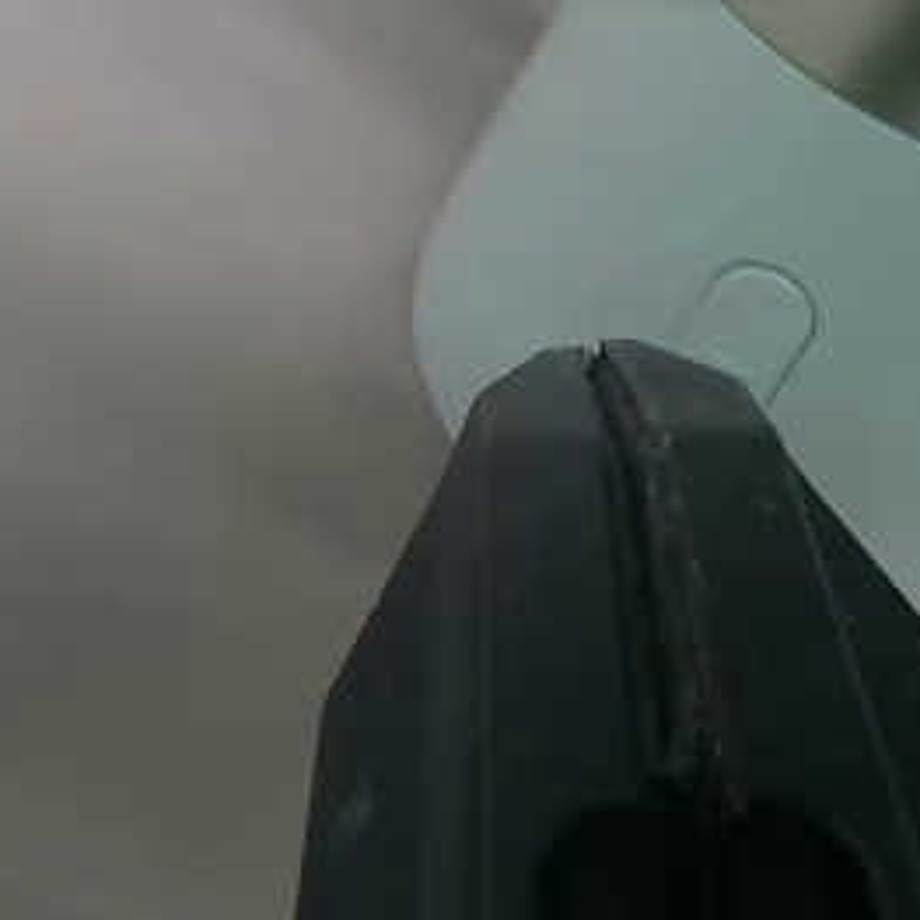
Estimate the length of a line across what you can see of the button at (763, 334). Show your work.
True span ≈ 1.1 cm
Edge pixels: (705, 297), (799, 357)
Span in pixels = sqrt((799 - 705)^2 + (357 - 297)^2) = 112 px
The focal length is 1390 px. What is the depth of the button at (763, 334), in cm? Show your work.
Distance from the camera = focal length * true span / span in pixels = 1390 * 1.1 / 112 = 13.7 cm
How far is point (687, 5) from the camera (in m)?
0.132
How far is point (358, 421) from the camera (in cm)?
15.5
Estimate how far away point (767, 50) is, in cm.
12.7
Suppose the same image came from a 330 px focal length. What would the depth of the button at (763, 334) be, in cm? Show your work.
Distance from the camera = focal length * true span / span in pixels = 330 * 1.1 / 112 = 3.2 cm
